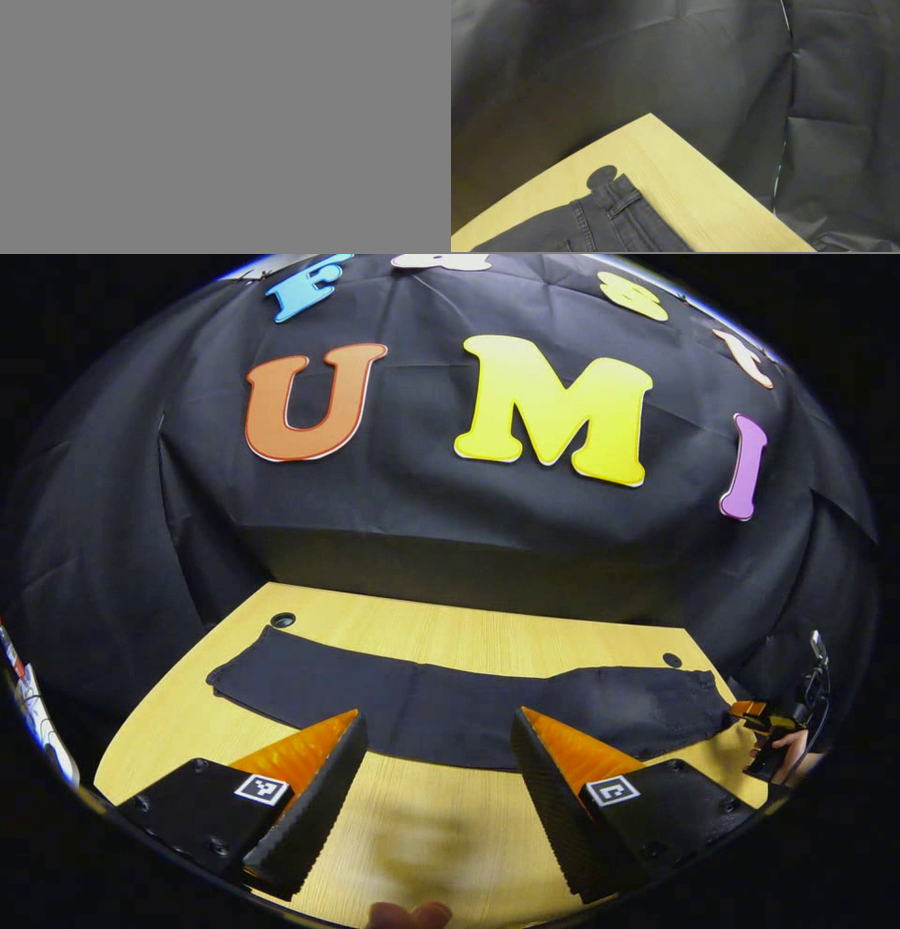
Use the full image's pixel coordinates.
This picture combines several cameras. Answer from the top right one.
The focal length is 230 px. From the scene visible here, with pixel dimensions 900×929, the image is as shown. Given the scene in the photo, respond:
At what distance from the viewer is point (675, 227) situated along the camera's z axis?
19.1 centimetres

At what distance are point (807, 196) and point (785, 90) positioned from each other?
0.392m

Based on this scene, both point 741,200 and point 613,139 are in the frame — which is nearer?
point 741,200

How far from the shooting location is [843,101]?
449mm

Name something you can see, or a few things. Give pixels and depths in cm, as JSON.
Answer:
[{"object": "waistband", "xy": [646, 233], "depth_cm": 18.6}]

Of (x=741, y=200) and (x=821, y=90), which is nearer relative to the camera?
(x=741, y=200)

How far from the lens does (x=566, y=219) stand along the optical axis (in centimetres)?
23.9

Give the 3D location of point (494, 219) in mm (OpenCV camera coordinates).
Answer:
(-373, 184, 315)

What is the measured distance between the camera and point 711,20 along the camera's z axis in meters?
0.445

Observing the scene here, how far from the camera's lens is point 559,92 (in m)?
0.396

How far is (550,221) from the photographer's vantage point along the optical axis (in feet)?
0.799

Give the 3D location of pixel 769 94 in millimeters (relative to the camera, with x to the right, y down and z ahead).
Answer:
(231, -101, 535)

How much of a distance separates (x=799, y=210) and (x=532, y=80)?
0.857 metres

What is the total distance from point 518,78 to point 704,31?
0.378 m

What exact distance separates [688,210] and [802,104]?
488 millimetres

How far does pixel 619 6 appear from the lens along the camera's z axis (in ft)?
1.249

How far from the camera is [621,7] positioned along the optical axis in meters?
0.383
